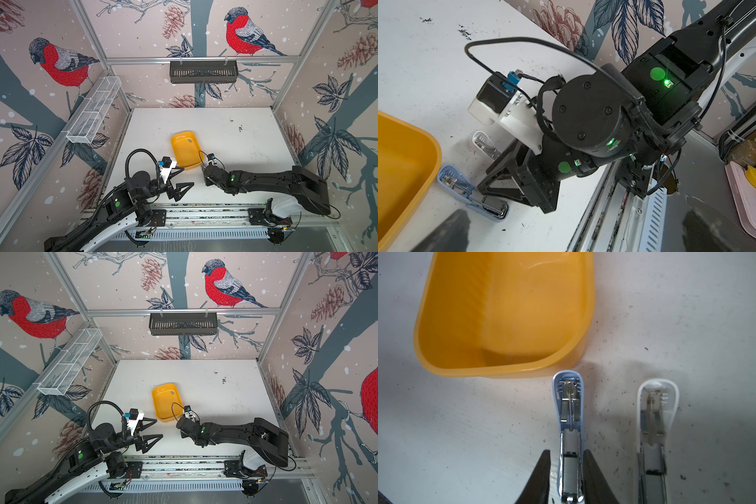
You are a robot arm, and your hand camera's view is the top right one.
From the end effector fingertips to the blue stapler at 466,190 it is 278 millimeters.
